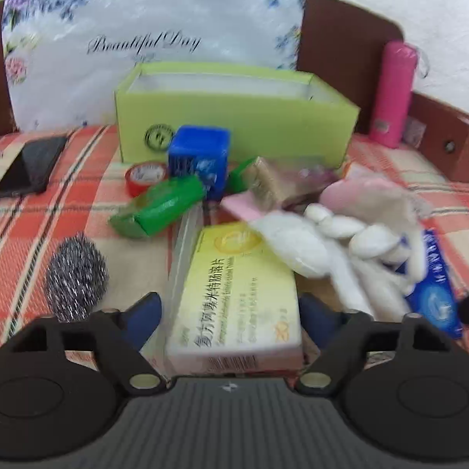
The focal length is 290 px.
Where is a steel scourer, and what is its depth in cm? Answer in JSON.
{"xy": [76, 275], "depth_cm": 16.2}
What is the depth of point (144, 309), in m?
0.12
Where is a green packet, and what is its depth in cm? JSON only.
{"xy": [160, 209], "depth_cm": 22.5}
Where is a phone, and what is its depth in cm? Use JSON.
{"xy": [31, 166], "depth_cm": 29.6}
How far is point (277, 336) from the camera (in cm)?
11.8
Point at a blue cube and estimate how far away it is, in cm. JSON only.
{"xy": [199, 162], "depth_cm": 25.5}
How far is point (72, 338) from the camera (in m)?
0.08
